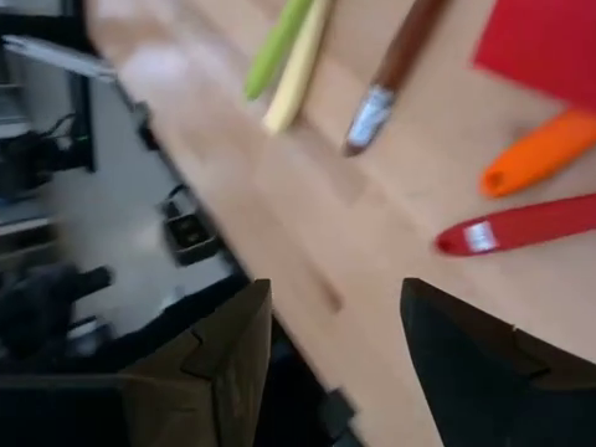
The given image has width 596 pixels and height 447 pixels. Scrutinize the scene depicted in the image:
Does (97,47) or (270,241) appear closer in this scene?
(270,241)

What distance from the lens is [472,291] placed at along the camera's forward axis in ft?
0.685

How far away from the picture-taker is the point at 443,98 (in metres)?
0.193

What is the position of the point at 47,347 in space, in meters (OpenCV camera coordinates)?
(-0.346, 0.171, 0.546)

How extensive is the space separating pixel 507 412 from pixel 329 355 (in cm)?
28.5

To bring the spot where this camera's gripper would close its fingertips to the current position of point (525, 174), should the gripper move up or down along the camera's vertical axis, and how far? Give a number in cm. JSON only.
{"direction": "up", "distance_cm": 4.0}

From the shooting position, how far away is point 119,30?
52.3 centimetres

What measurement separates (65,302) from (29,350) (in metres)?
0.077

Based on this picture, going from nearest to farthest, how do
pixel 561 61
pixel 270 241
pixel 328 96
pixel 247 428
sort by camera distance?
1. pixel 247 428
2. pixel 561 61
3. pixel 328 96
4. pixel 270 241

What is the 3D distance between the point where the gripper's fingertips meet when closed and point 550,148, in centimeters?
11.2

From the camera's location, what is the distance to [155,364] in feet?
0.197

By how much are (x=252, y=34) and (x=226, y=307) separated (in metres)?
0.267

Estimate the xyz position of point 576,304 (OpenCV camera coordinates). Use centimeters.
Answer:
(11.9, 3.5, 16.9)

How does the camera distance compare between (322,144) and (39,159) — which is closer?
(322,144)

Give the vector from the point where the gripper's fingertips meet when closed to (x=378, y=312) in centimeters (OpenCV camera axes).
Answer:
(4.5, 4.1, 16.3)

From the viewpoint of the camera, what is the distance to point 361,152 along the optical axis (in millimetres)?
243

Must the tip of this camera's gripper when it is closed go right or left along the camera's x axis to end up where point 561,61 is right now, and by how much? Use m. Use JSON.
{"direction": "right", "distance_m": 0.080}

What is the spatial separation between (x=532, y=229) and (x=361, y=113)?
0.106m

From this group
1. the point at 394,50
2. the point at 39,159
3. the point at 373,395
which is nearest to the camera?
the point at 394,50

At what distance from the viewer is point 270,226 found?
35.2 centimetres

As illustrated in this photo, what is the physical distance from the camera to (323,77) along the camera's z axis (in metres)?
0.253

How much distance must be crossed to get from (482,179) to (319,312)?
186 millimetres

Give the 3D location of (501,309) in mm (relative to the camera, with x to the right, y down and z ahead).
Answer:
(101, 43, 199)

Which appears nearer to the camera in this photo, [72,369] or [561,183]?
[561,183]

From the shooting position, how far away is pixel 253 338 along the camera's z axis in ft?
0.260

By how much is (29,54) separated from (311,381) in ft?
1.985

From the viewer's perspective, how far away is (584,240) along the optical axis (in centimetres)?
16.1
